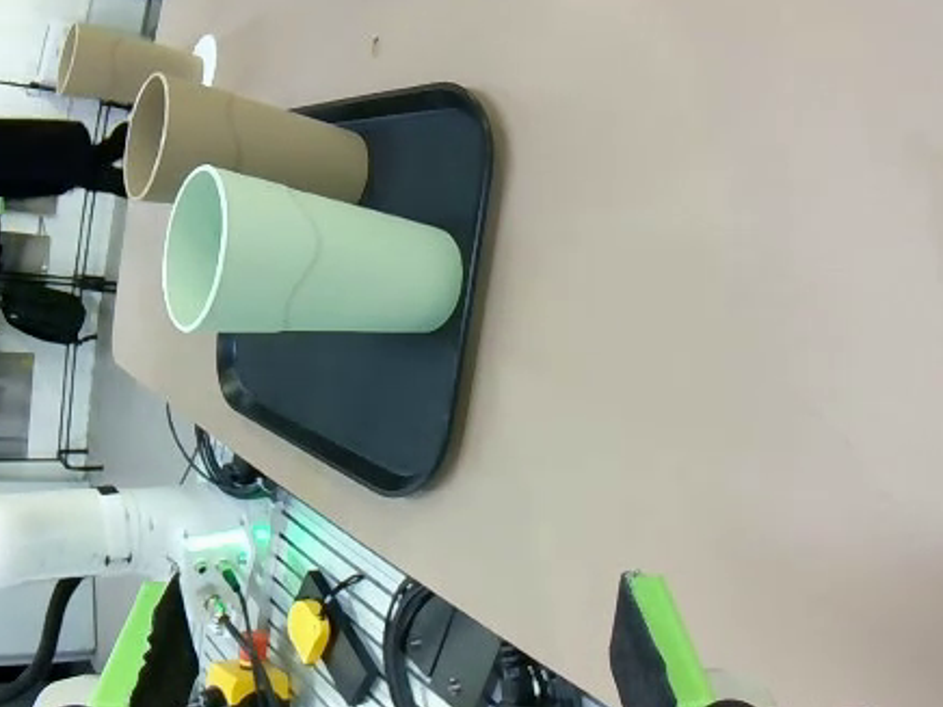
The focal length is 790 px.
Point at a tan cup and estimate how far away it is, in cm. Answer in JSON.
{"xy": [184, 124], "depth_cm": 45.8}
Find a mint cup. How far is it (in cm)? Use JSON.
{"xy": [264, 256], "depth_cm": 37.7}
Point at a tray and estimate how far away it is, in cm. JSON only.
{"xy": [362, 401], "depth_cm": 54.8}
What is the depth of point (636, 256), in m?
0.36
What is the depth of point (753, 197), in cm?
30.9
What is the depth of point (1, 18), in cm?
356.2
